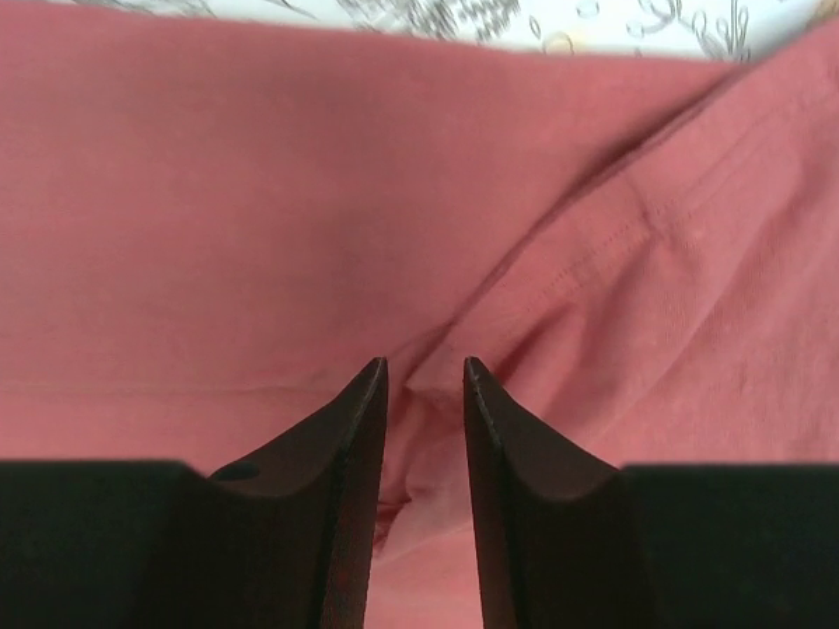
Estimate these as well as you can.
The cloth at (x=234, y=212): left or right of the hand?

left

